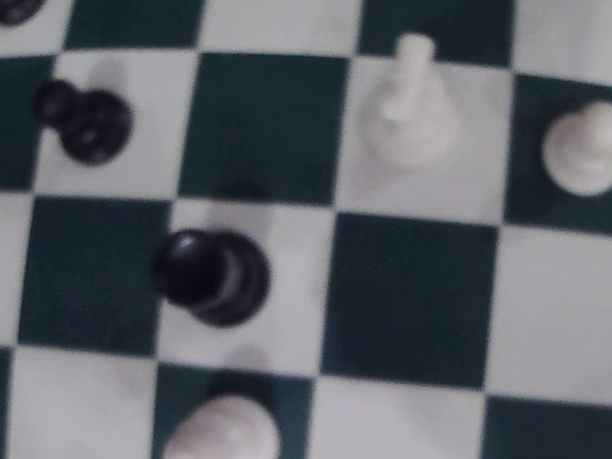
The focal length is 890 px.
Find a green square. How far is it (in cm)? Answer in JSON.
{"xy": [410, 287], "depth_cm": 19.5}
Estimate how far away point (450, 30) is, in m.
0.194
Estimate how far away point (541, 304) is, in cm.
19.1
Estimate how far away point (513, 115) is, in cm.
19.3
